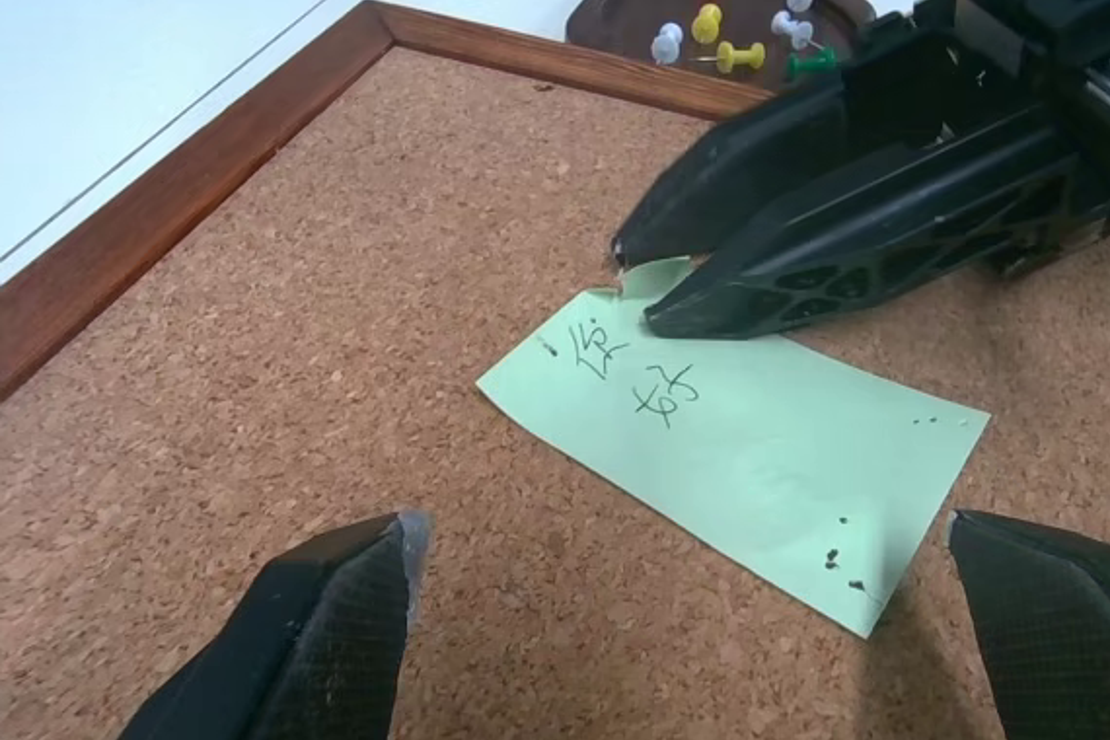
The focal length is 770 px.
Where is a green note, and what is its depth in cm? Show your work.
Location: (799, 462)
Edge pixels: (553, 317), (927, 527)
Size in the image = √((927 - 553)² + (527 - 317)²) = 429 px
True size ≈ 7.6 cm
Depth = focal length × true size / size in the image = 770 × 7.6 / 429 = 13.6 cm
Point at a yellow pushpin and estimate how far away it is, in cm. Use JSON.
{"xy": [703, 34], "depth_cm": 22.3}
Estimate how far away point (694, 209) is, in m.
0.147
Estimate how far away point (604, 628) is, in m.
0.109
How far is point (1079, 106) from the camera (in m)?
0.117
